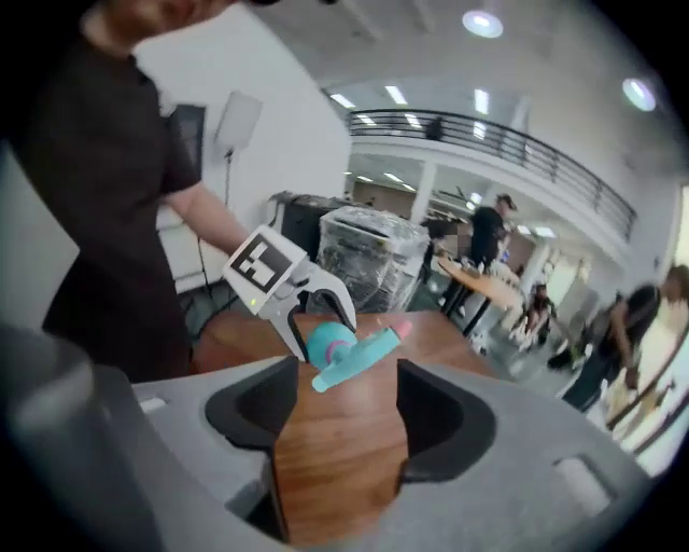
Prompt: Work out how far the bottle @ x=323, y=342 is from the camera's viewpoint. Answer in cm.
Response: 20.5 cm

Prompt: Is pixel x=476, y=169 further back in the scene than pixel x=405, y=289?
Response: Yep

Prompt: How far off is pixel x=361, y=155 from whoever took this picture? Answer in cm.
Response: 376.0 cm

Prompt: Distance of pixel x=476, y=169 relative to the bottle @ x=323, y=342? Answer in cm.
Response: 392.4 cm

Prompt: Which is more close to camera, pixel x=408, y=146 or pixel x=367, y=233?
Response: Pixel x=367, y=233

